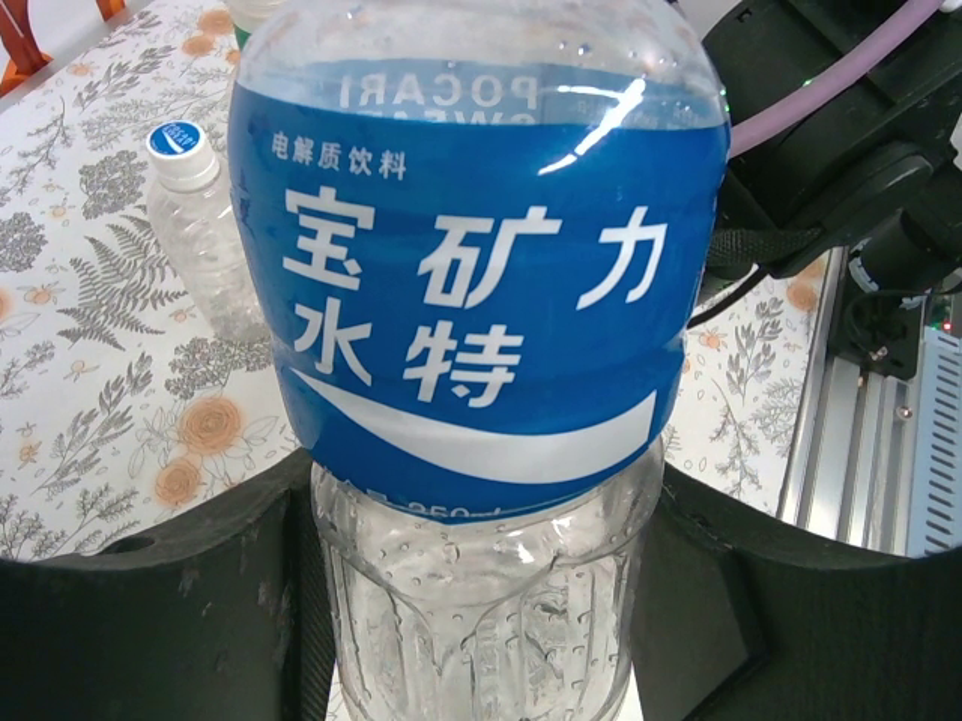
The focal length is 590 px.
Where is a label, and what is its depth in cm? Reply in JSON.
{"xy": [475, 289], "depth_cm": 5.9}
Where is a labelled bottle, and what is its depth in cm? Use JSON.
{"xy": [188, 196], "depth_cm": 31.1}
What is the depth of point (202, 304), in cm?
38.6
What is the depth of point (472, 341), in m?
0.062
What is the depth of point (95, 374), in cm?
40.3
